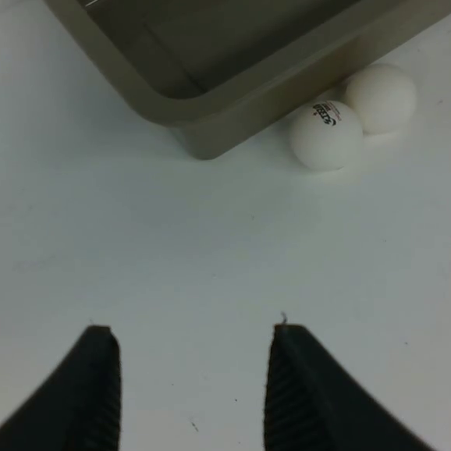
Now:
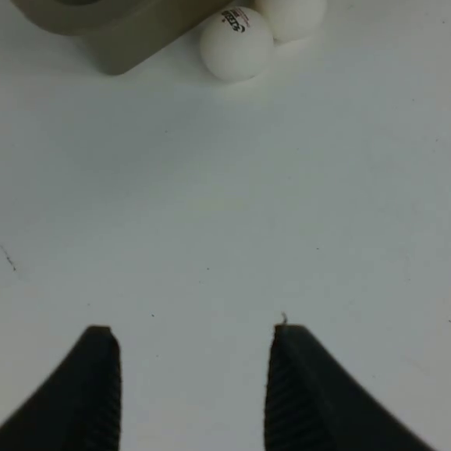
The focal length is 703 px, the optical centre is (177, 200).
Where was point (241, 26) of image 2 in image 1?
[332, 120]
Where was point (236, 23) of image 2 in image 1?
[327, 117]
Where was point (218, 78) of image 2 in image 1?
[306, 167]
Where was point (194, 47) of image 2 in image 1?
[284, 135]
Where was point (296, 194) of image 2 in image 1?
[382, 286]
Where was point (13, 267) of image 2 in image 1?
hidden
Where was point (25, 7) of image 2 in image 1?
[130, 98]
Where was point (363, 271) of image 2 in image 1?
[450, 369]
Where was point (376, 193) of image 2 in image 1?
out of view
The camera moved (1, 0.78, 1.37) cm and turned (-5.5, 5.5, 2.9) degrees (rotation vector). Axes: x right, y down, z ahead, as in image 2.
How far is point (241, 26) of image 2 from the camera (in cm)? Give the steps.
In image 1: (332, 120)
Lens distortion: small
With the camera's turn undone = (332, 120) rotated by (5.5, -5.5, -2.9) degrees = (258, 46)
Shift in y = 46 − 26 = 20 px
Pixels from centre = 46 − 200 = -154 px
Depth = (focal length × move down − pixels from centre × move ahead) / shift = (703 × 0.78 − (-154) × 1.37) / 20 = (548.34 − (-210.98)) / 20 = 759.32 / 20 = 38.0 cm
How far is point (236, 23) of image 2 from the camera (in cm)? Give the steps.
In image 1: (327, 117)
Lens distortion: small
With the camera's turn undone = (327, 117) rotated by (5.5, -5.5, -2.9) degrees = (253, 44)
Shift in y = 44 − 23 = 21 px
Pixels from centre = 44 − 200 = -156 px
Depth = (focal length × move down − pixels from centre × move ahead) / shift = (703 × 0.78 − (-156) × 1.37) / 21 = (548.34 − (-213.72)) / 21 = 762.06 / 21 = 36.3 cm
